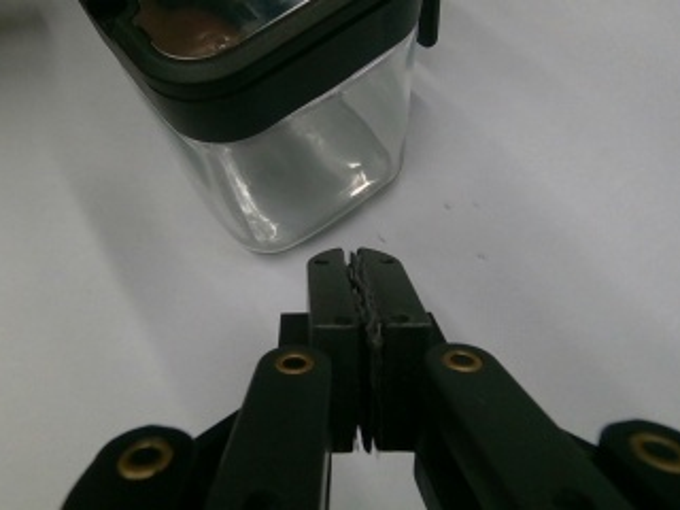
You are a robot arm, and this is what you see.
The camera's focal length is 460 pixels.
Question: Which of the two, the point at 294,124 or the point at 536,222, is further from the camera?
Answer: The point at 536,222.

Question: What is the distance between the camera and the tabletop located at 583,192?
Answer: Depth: 173 mm.

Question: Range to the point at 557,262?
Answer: Estimated at 162 mm.

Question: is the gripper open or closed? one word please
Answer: closed

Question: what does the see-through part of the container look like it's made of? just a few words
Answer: clear glass or plastic

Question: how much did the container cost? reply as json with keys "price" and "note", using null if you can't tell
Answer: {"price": null, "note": "can't tell the price from the photo"}

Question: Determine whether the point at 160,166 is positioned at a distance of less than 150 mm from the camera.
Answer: no

